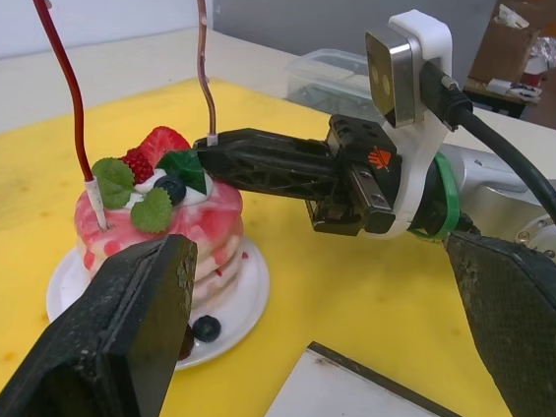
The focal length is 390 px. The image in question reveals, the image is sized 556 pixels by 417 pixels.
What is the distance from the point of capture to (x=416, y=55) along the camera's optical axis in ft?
0.531

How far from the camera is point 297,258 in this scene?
266 millimetres

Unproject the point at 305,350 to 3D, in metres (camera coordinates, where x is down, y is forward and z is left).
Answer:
(0.076, 0.204, -0.015)

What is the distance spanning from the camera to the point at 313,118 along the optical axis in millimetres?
477

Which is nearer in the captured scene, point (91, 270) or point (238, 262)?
point (91, 270)

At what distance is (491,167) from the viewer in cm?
21.5

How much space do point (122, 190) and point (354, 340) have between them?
5.74 inches

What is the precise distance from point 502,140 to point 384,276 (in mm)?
146

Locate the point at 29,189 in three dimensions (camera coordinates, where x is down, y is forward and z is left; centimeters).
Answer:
(-1.5, 30.3, 19.3)

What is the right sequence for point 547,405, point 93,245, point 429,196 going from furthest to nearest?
point 429,196 > point 93,245 > point 547,405

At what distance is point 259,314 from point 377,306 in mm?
76

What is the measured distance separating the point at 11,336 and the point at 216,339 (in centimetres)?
10.6

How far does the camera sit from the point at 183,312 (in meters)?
0.087

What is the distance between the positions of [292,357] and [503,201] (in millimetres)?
144

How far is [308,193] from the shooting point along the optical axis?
208 millimetres

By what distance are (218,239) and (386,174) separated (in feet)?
0.298

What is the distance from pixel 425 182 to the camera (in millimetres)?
207

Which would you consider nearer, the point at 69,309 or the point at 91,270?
the point at 69,309

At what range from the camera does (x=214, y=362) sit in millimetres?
198

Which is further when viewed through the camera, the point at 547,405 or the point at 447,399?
the point at 447,399

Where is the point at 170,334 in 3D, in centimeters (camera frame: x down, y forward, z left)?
(2.5, 7.7, 2.1)

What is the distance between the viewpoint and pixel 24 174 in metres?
0.319

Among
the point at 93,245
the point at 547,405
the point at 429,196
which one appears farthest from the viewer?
the point at 429,196
